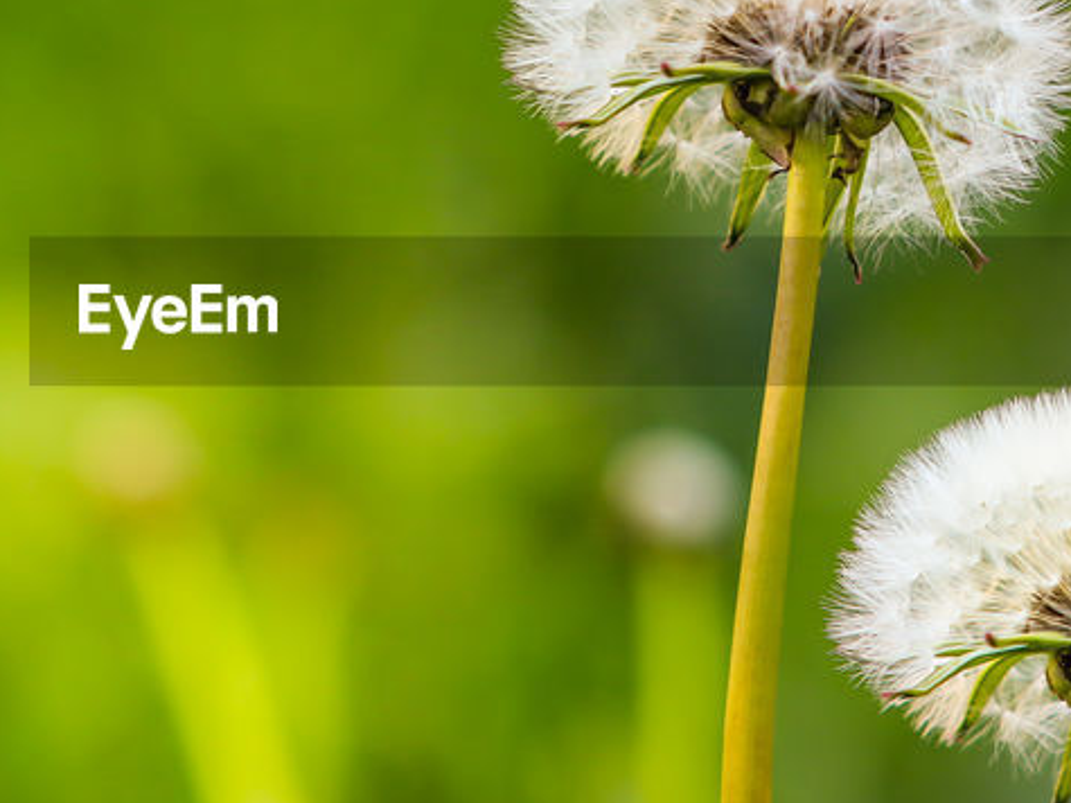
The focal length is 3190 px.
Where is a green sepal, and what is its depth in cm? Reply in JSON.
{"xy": [934, 174], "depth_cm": 24.0}
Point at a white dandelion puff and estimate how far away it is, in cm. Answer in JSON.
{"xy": [806, 16], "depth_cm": 24.6}
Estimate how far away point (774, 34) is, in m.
0.25
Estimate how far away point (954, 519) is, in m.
0.24
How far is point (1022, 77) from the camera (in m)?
0.25
